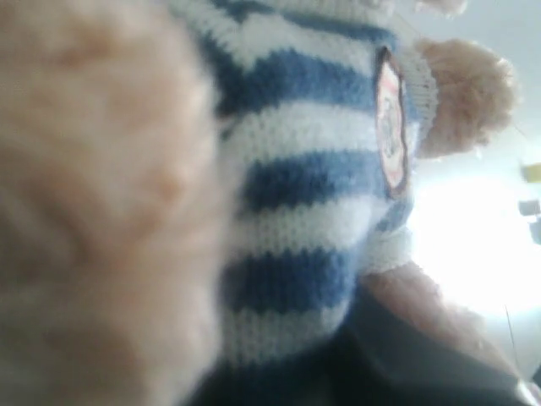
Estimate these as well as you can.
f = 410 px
### Tell me how much more distant the spot at (424, 26) is than the spot at (465, 272). Measure in mm.
approx. 101 millimetres

### Estimate how far from the lens the spot at (535, 44) is. Measure in mm.
approx. 756 millimetres

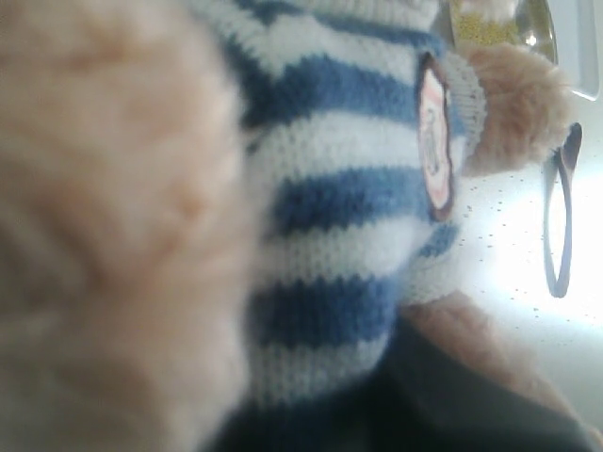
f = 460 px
### Tell me how much more distant the spot at (594, 263) is than the spot at (525, 183). Measure in mm.
approx. 80 millimetres

### Estimate how far from the lens the spot at (562, 49) is. Measure in mm.
approx. 512 millimetres

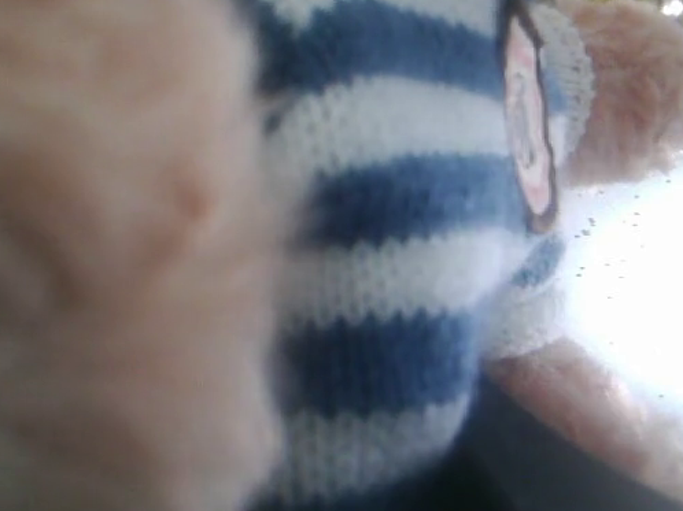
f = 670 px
### Estimate how far from the lens the spot at (573, 260) is. Measure in mm.
approx. 367 millimetres

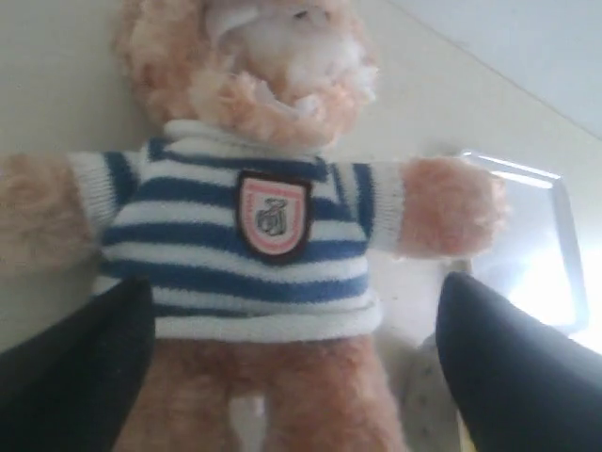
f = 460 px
### Estimate how far from the lens the spot at (170, 168) is. Measure in mm.
approx. 185 millimetres

